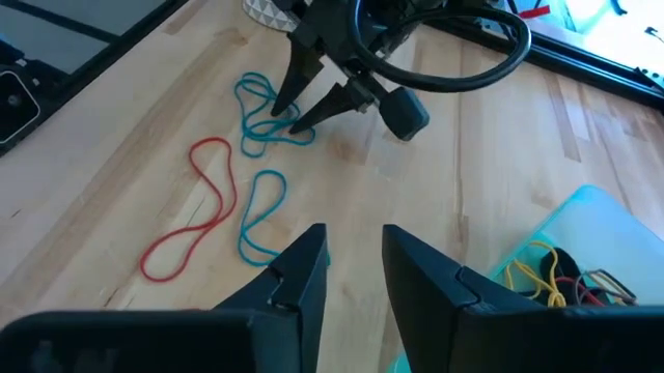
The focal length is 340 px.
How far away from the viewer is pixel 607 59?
562mm

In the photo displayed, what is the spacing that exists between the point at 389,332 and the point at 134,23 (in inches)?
16.32

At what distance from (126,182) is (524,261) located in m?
0.35

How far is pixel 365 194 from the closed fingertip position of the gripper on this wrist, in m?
0.21

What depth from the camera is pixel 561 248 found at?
0.32m

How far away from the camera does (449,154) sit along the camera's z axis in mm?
371

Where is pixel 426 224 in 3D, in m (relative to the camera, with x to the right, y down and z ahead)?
(0.089, 0.037, 0.310)

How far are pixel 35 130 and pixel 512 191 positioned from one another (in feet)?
1.47

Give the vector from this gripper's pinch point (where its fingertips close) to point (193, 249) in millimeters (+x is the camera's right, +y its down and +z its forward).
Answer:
(-111, 30, 141)

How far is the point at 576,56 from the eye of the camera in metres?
0.56

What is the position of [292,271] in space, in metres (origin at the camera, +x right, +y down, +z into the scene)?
(-0.008, 0.019, 0.072)

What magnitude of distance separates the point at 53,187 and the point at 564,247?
43.7 centimetres

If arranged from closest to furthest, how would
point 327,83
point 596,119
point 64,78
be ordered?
1. point 64,78
2. point 327,83
3. point 596,119

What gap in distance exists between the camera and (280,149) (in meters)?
0.32

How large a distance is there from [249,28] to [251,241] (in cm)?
29.0

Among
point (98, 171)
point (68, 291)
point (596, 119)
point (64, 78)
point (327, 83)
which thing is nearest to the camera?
point (68, 291)

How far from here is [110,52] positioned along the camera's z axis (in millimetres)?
345

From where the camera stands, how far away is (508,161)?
0.39 m

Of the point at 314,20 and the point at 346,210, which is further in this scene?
the point at 346,210

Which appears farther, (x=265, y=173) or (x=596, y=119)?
(x=596, y=119)

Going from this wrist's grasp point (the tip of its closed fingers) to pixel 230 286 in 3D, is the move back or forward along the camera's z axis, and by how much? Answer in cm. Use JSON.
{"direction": "forward", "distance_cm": 13.2}

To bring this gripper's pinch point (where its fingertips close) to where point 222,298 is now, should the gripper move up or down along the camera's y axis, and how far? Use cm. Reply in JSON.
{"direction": "down", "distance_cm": 6.1}

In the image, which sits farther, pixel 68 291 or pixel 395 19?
pixel 395 19

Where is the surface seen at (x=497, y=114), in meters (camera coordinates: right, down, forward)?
(0.216, -0.090, 0.436)

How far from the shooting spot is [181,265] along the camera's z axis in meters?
0.24

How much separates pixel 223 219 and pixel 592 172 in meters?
0.43

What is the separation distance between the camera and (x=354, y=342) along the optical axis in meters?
0.24
